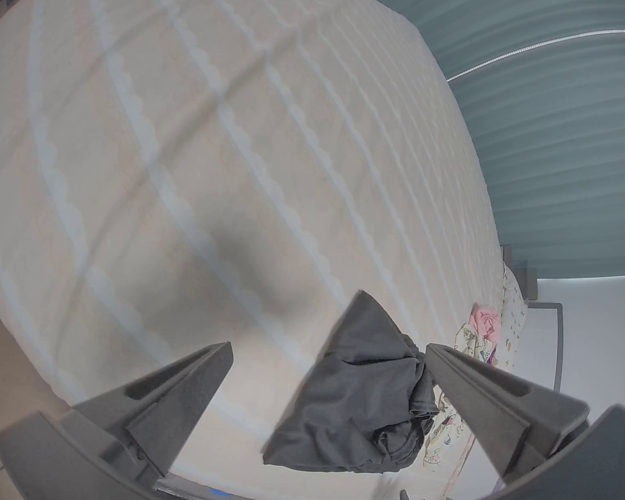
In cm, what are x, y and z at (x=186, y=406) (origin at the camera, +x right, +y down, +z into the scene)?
(-4.4, 5.4, 5.6)

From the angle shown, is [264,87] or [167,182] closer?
[167,182]

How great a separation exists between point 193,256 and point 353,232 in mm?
168

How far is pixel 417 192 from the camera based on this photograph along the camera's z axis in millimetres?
342

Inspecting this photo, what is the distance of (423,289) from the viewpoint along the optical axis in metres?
0.336

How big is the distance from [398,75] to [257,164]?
1.478ft

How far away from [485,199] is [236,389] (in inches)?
47.36

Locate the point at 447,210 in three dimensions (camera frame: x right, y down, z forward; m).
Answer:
(0.317, -0.093, 0.430)

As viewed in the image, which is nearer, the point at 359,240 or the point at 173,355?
the point at 173,355

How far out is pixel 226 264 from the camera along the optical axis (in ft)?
0.517

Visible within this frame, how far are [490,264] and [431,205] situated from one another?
2.378 feet

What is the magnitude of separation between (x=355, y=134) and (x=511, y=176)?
150.8 cm

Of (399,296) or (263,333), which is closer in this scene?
(263,333)

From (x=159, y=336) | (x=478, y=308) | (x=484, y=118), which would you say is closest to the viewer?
(x=159, y=336)

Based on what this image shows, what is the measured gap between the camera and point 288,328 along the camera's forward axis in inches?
7.25

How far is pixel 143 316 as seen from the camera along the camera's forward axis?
11.9cm

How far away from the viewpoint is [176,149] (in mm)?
136

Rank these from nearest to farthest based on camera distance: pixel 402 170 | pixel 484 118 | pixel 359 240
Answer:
1. pixel 359 240
2. pixel 402 170
3. pixel 484 118

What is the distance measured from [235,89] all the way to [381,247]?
9.76 inches

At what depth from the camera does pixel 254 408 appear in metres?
0.155

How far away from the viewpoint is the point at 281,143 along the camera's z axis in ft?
0.624

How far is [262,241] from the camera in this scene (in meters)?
0.176

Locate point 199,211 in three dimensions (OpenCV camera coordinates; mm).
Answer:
(-86, -29, 147)
